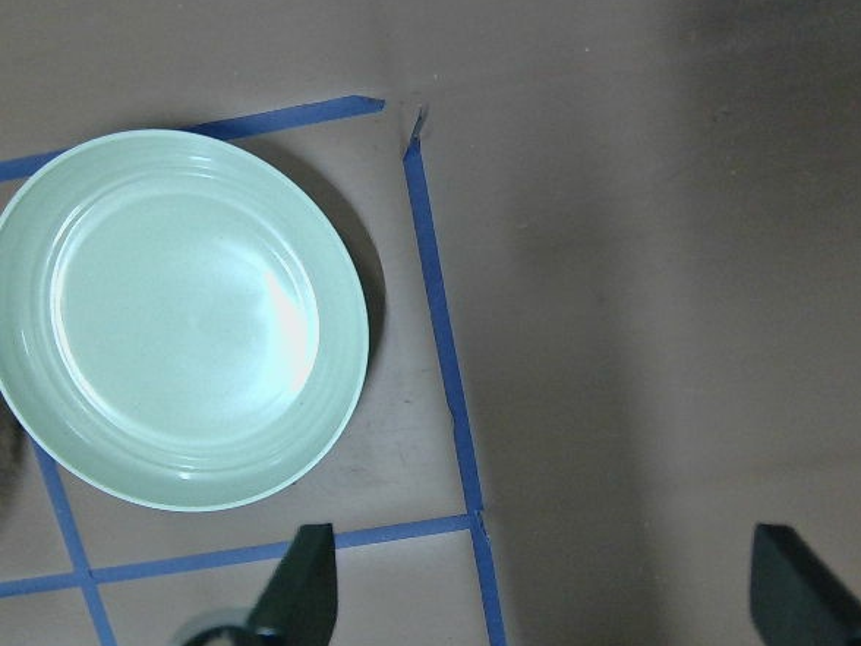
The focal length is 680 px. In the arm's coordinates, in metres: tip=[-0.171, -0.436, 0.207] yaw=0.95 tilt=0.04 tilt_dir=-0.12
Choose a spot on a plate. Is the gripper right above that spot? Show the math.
Plate: at (177, 323)
Going straight down, the gripper lands at: (490, 370)
Offset right in the image ≈ -0.167 m
Offset up in the image ≈ 0.031 m
Image right, in the arm's axes = (cos(yaw), sin(yaw)) = (cos(0.95), sin(0.95)) = (0.582, 0.813)
Image up, in the arm's axes = (-sin(yaw), cos(yaw)) = (-0.813, 0.582)
Move = offset right · image right + offset up · image up = -0.167 · (0.582, 0.813) + 0.031 · (-0.813, 0.582) = (-0.122, -0.118) m
New position = tip + move = (-0.171, -0.436) + (-0.122, -0.118) = (-0.293, -0.554) m
Length of the move = √((-0.122)² + (-0.118)²) = 0.170 m
Lined up (within 0.02 m)? 0.170 ≥ 0.02, so no
